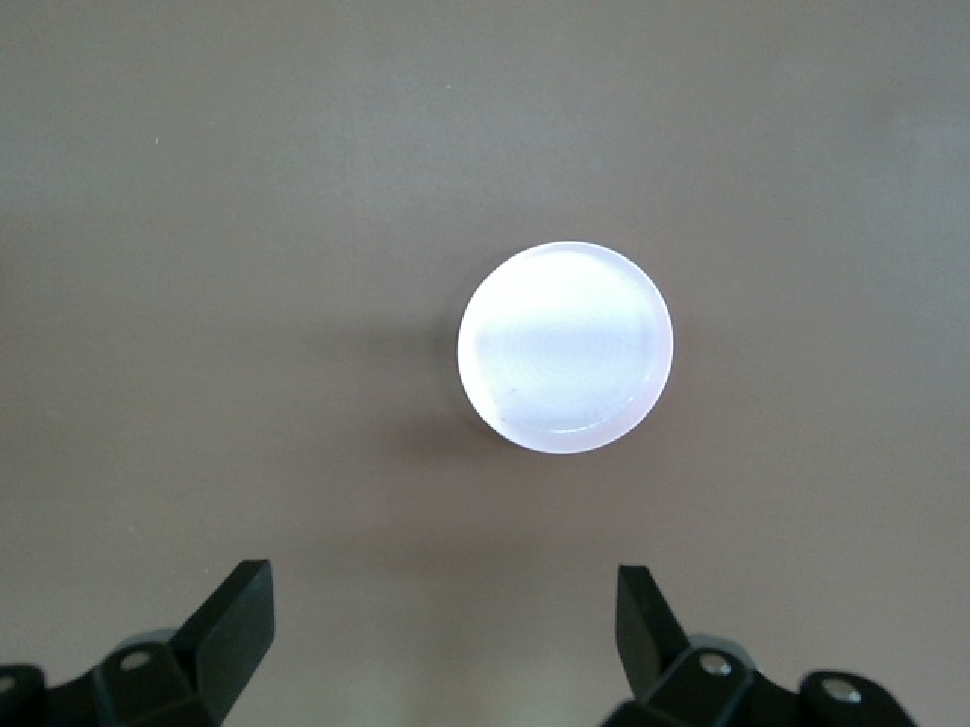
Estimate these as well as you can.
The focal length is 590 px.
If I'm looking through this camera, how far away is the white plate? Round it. Approximately 52 cm.
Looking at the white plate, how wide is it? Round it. It's about 19 cm across.
